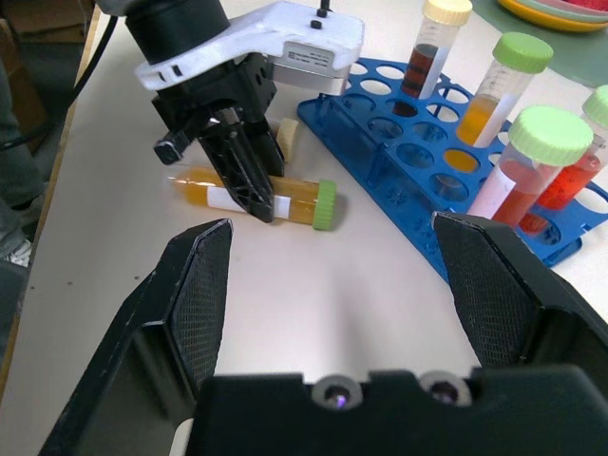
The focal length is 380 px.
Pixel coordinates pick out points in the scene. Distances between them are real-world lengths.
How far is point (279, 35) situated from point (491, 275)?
15.3 centimetres

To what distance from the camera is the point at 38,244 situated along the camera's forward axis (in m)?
0.223

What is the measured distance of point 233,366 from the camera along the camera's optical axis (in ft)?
0.626

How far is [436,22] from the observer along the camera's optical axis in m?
0.268

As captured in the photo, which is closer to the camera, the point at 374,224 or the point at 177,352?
the point at 177,352

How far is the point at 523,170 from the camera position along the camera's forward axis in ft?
0.587

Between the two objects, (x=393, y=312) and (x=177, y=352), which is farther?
(x=393, y=312)

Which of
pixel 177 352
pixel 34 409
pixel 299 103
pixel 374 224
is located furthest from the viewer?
pixel 299 103

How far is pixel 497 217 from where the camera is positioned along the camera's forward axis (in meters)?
0.205

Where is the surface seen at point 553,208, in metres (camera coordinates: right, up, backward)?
(0.166, 0.012, -0.244)

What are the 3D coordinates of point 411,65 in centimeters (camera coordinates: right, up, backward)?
(9.1, 13.2, -30.3)

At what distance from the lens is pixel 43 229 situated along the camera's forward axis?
0.231m

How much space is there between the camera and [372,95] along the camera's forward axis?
1.005ft

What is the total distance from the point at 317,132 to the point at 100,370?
0.292 meters

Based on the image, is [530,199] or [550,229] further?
[550,229]

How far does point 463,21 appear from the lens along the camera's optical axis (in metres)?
0.273

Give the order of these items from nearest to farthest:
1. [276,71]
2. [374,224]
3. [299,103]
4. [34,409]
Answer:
[34,409] → [276,71] → [374,224] → [299,103]

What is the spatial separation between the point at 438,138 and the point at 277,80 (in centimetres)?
14.0

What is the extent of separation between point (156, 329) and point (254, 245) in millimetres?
180

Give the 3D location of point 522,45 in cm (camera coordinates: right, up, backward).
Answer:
(13.9, 11.4, -23.3)

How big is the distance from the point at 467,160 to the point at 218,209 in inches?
7.14

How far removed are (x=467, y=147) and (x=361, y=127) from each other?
80 millimetres

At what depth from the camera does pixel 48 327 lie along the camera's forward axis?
0.192m
